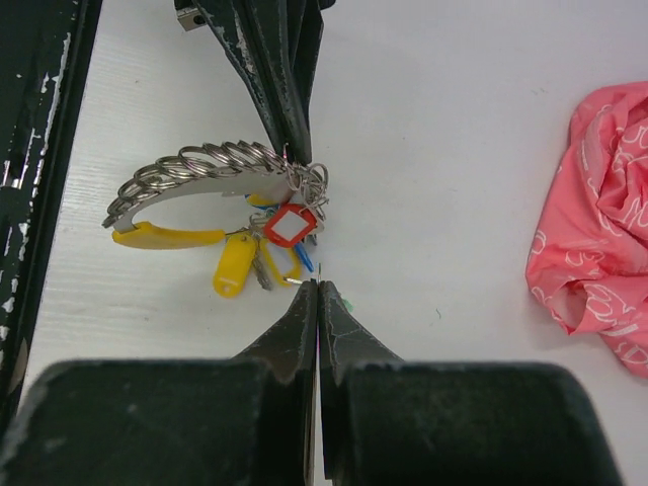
Query: How broad is the red-tagged key at (294, 222)? Measure in cm. Return JSON.
Result: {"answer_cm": 2.5}
Query: Please tell me the depth of the red-tagged key at (294, 222) as seen from the camera. Measure in cm. Return JSON.
Result: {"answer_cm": 19.9}
